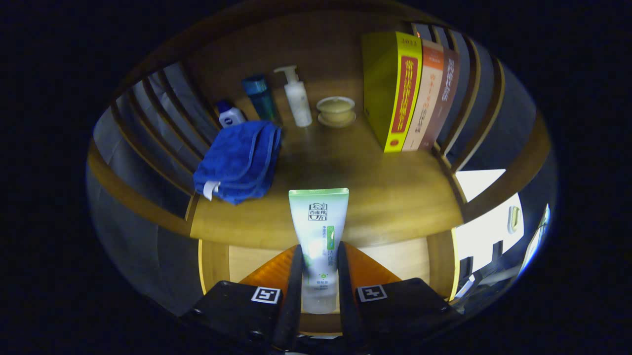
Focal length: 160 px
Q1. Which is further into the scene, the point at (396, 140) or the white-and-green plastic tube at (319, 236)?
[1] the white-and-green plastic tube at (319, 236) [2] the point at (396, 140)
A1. 2

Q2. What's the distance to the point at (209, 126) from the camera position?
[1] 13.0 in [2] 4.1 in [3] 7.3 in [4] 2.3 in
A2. 1

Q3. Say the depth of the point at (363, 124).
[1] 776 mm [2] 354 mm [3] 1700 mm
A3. 2

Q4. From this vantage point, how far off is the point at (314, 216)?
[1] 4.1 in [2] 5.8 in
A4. 1

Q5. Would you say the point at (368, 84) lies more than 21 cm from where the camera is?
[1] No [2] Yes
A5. 2

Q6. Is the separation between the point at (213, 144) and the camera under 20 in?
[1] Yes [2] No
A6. 1

